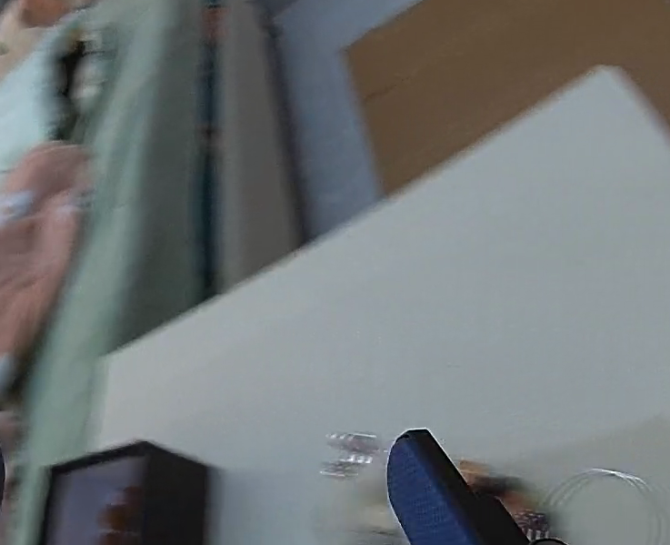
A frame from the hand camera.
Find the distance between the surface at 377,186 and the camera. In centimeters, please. 103
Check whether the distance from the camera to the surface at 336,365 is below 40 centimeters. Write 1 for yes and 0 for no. 1
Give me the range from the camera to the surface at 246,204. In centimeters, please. 83
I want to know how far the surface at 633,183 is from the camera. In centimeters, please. 24
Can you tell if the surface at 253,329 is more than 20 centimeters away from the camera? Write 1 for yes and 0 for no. 1
